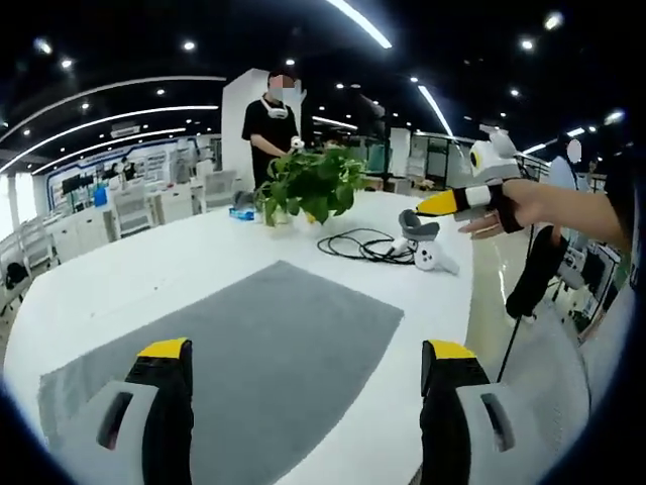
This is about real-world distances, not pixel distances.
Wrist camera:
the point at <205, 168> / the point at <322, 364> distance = 3305 millimeters
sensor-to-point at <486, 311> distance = 1387 millimeters
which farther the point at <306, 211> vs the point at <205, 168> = The point at <205, 168>
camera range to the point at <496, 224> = 238 millimeters
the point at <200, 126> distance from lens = 4722 millimeters
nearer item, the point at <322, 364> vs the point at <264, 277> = The point at <322, 364>
